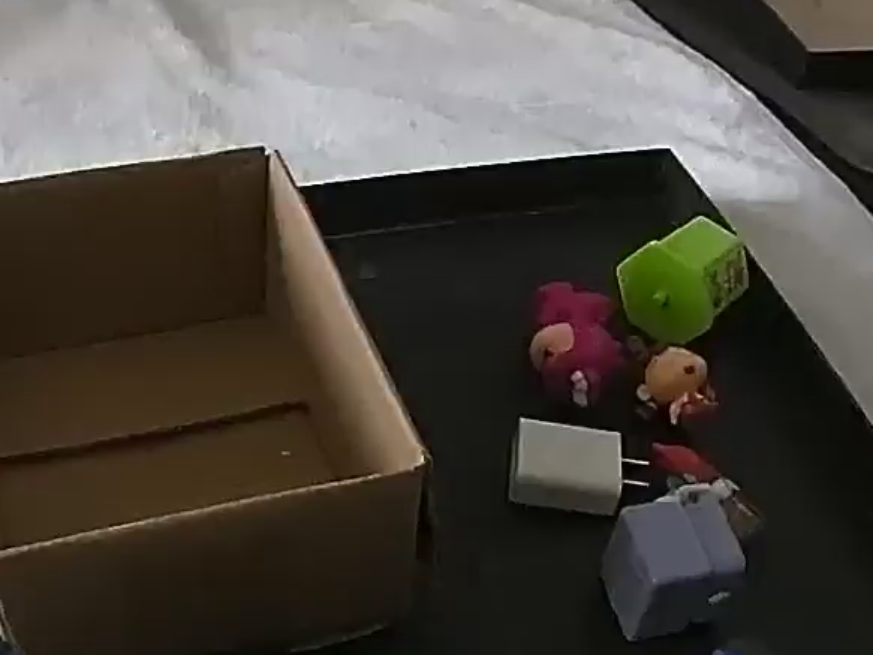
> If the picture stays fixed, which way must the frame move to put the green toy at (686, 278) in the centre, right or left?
right
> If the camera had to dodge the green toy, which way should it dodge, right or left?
left
